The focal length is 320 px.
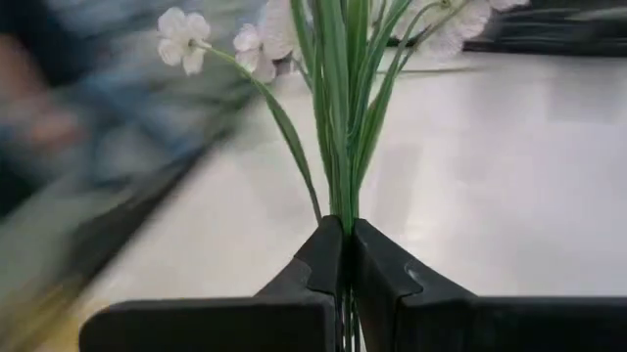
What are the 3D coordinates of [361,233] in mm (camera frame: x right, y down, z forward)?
(13, 16, 91)

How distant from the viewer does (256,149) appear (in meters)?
0.54

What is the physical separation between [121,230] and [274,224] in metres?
0.24

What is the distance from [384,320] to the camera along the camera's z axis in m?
0.07

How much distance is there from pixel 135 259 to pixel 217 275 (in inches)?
5.41

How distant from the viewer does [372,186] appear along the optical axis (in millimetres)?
424

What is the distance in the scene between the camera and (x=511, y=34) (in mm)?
515

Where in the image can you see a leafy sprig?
[338, 117]

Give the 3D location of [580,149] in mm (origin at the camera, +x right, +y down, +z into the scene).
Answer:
(320, -36, 381)

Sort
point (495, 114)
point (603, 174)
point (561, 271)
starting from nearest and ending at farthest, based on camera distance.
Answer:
1. point (561, 271)
2. point (603, 174)
3. point (495, 114)

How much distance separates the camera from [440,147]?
0.44m

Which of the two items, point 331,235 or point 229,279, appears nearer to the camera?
point 331,235

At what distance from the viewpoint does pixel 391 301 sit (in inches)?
2.41

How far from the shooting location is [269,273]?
0.37m

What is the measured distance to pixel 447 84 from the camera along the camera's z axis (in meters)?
0.52

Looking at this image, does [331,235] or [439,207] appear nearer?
[331,235]

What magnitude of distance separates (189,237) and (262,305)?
0.45 meters

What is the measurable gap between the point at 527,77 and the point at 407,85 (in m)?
0.18
